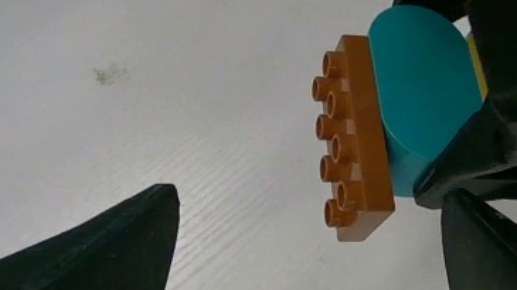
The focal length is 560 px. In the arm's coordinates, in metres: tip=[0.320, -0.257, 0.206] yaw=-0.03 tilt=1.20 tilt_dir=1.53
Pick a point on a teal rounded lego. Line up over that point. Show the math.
Teal rounded lego: pixel (427, 84)
Where the gripper would land: (307, 261)
Offset right in the image ≈ 0.040 m
Offset up in the image ≈ 0.044 m
Image right, in the arm's axes = (cos(yaw), sin(yaw)) = (cos(-0.03), sin(-0.03)) = (1.000, -0.030)
Image up, in the arm's axes = (-sin(yaw), cos(yaw)) = (0.030, 1.000)
Move = offset right * image right + offset up * image up = 0.040 * (1.000, -0.030) + 0.044 * (0.030, 1.000) = (0.041, 0.043) m
New position = tip + move = (0.320, -0.257) + (0.041, 0.043) = (0.361, -0.214) m
Length of the move = sqrt(0.041^2 + 0.043^2) = 0.059 m
Already lined up (within 0.02 m)? 0.059 >= 0.02, so no
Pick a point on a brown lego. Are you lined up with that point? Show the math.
Brown lego: pixel (354, 166)
Where the gripper would land: (307, 261)
Offset right in the image ≈ 0.016 m
Offset up in the image ≈ 0.014 m
Image right, in the arm's axes = (cos(yaw), sin(yaw)) = (cos(-0.03), sin(-0.03)) = (1.000, -0.030)
Image up, in the arm's axes = (-sin(yaw), cos(yaw)) = (0.030, 1.000)
Move = offset right * image right + offset up * image up = 0.016 * (1.000, -0.030) + 0.014 * (0.030, 1.000) = (0.016, 0.014) m
New position = tip + move = (0.320, -0.257) + (0.016, 0.014) = (0.336, -0.243) m
Length of the move = sqrt(0.016^2 + 0.014^2) = 0.021 m
Lined up (within 0.02 m)? 0.021 >= 0.02, so no
